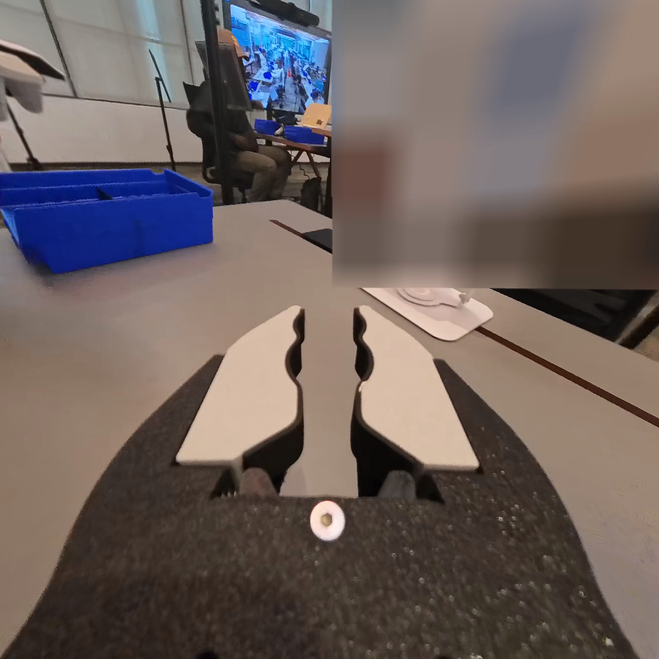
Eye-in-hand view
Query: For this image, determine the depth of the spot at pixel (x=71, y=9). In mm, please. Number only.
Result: 3141
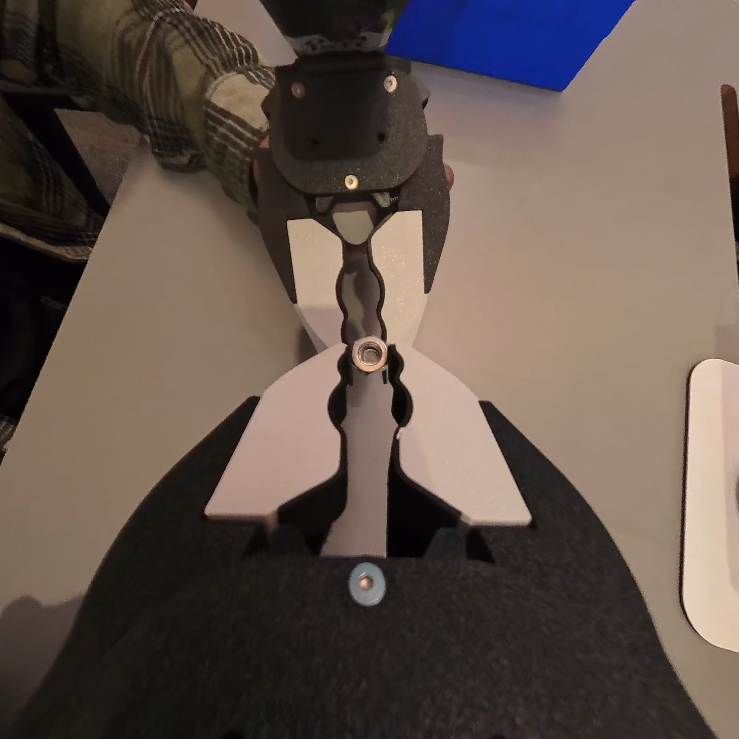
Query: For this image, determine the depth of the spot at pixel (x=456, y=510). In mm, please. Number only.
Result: 64
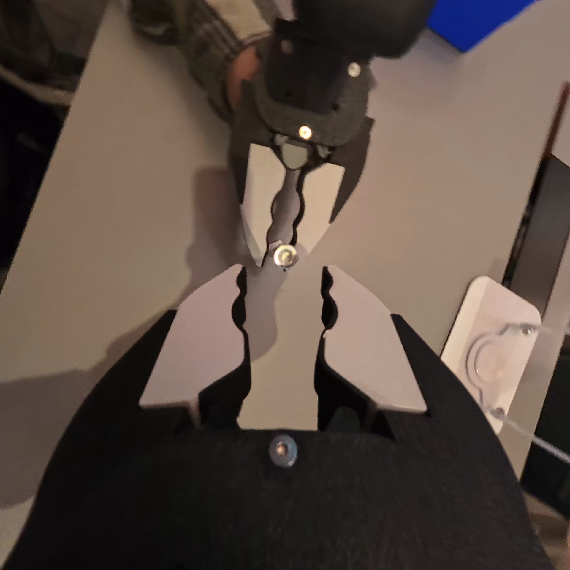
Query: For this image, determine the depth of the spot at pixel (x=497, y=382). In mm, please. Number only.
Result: 374
